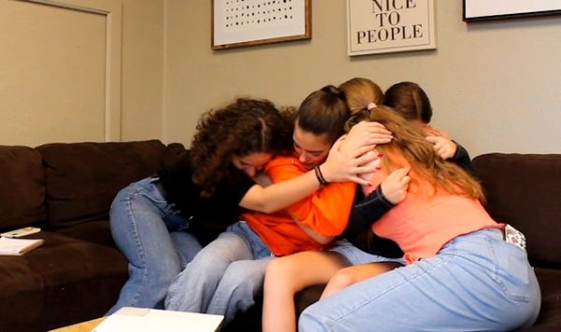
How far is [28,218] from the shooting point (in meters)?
2.29

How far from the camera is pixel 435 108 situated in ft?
7.77

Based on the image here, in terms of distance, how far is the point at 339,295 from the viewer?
1.31 meters

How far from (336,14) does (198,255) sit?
4.60ft

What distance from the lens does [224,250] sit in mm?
1779

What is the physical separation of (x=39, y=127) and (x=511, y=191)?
7.06 feet

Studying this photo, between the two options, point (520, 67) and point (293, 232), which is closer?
point (293, 232)

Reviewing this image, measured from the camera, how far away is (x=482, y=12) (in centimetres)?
220

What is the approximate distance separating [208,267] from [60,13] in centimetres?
173

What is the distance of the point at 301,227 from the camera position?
5.69 ft

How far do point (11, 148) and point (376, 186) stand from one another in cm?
165

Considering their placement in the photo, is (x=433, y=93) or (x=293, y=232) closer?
(x=293, y=232)

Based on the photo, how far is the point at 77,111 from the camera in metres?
2.85

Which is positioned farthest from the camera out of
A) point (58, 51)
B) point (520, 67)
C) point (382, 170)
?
point (58, 51)

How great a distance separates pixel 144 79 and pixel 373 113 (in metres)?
1.94

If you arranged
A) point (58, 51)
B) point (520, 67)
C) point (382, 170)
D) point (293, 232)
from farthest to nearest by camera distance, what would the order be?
point (58, 51) > point (520, 67) > point (293, 232) > point (382, 170)

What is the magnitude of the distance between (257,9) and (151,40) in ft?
2.40

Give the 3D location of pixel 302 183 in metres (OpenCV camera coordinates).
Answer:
(0.06, 0.05, 1.63)

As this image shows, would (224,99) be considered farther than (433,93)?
Yes

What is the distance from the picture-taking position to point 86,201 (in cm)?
241

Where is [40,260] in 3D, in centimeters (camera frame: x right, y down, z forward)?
(-80, 32, 185)

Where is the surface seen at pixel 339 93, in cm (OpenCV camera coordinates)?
(18, -22, 168)

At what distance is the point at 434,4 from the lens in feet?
7.63
